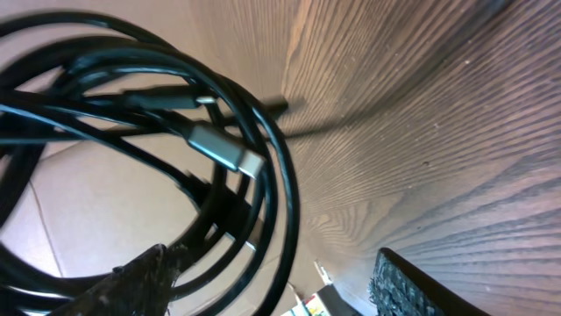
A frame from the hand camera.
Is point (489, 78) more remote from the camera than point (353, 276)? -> No.
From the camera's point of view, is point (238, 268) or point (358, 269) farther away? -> Point (238, 268).
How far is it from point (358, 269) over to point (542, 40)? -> Somewhere around 44.5 cm.
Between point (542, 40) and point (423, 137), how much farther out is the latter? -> Point (423, 137) is 7.5 cm farther back.
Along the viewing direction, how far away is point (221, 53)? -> Looks like 54.7 cm.
